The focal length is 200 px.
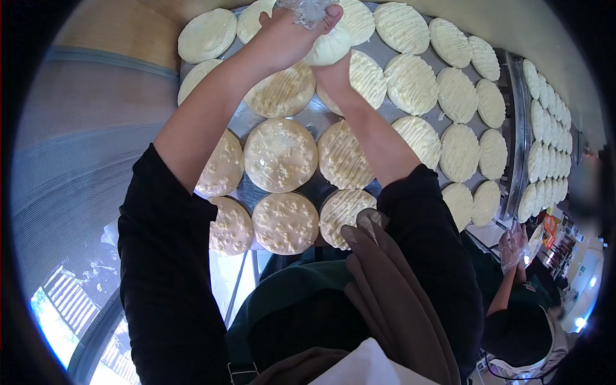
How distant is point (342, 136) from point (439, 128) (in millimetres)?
258

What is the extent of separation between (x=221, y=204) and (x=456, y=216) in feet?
1.923

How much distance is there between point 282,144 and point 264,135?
0.039 meters

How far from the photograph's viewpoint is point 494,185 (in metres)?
0.403

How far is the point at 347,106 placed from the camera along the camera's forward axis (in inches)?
10.72

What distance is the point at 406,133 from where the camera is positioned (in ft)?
1.222

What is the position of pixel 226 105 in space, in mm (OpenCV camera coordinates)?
(-74, -77, 146)

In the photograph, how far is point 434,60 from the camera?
0.330 metres

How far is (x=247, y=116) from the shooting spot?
0.366 m

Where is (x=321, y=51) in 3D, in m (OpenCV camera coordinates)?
(0.011, -0.165, 0.184)

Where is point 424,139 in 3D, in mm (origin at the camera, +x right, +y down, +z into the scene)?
(255, -125, 379)

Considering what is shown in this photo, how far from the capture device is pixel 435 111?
1.246 ft

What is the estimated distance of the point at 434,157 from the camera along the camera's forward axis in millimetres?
391

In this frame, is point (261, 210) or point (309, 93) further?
point (261, 210)

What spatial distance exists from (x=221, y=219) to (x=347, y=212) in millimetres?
278

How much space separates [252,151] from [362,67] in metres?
0.285

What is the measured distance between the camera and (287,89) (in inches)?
13.42

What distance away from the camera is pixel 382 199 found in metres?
0.320

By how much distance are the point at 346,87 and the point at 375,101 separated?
0.424 ft
